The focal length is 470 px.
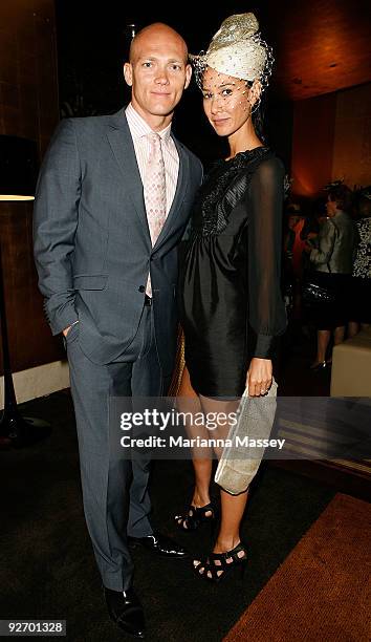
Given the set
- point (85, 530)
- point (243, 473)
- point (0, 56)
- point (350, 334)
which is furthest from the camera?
point (350, 334)

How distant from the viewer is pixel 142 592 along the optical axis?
195 centimetres

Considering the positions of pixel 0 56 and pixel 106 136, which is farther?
pixel 0 56

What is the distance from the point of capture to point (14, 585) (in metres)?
1.99

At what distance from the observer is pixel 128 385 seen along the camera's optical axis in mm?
1821

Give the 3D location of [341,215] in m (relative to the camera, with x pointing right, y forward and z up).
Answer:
(1.74, 5.25, 1.18)

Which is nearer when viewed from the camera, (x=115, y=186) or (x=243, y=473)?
(x=115, y=186)

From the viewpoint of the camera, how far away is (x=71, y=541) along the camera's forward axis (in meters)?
2.26

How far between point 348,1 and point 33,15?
3.07 m

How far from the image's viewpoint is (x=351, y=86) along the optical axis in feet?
28.5

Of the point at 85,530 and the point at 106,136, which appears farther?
the point at 85,530

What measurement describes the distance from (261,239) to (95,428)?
2.95 ft

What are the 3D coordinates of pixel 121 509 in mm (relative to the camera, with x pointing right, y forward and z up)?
(-246, 1791, -718)

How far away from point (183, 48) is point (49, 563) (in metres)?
2.20

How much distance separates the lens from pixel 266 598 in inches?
75.3

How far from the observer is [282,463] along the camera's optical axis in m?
3.00

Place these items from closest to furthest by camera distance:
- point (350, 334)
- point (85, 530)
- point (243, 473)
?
point (243, 473) → point (85, 530) → point (350, 334)

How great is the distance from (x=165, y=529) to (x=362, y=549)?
0.95 m

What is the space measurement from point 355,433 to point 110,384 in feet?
7.75

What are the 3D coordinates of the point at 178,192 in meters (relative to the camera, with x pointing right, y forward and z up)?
(-0.03, 1.80, 0.49)

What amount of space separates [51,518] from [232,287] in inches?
62.3

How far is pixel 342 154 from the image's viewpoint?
9867 mm

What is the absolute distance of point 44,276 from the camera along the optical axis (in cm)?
165
